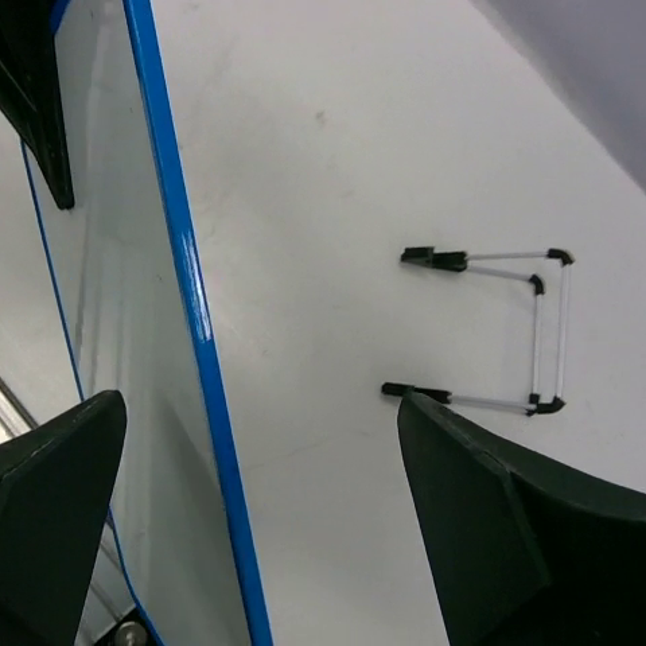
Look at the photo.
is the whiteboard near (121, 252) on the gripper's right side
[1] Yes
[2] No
2
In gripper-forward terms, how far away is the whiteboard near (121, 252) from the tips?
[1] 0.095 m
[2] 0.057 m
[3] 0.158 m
2
